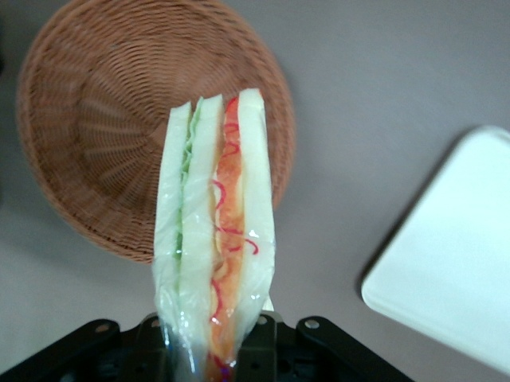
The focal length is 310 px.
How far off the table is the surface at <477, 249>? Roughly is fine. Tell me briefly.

The surface at <477, 249> is 0 cm above the table.

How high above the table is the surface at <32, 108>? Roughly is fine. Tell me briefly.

Relative to the table, the height of the surface at <32, 108> is 5 cm.

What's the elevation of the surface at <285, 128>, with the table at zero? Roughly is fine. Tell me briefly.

The surface at <285, 128> is 5 cm above the table.

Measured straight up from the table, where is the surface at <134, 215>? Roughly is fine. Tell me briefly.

Relative to the table, the height of the surface at <134, 215> is 2 cm.

